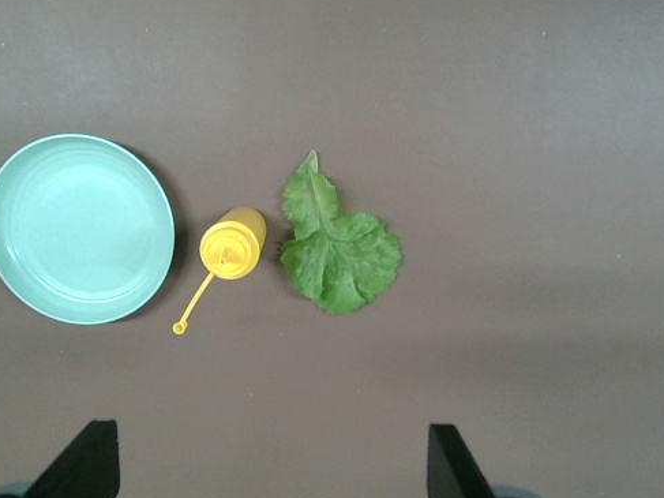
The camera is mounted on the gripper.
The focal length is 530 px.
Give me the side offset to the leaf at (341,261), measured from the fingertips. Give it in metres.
Right by 0.045 metres.

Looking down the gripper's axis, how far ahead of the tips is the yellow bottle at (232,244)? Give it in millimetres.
252 millimetres.

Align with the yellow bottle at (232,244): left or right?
Left.

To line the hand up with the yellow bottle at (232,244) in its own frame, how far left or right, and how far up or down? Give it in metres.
Left by 0.049 metres and up by 0.030 metres.

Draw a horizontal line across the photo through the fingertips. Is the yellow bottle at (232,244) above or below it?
Above.

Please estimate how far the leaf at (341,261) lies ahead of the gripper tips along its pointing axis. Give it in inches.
15.4 inches.

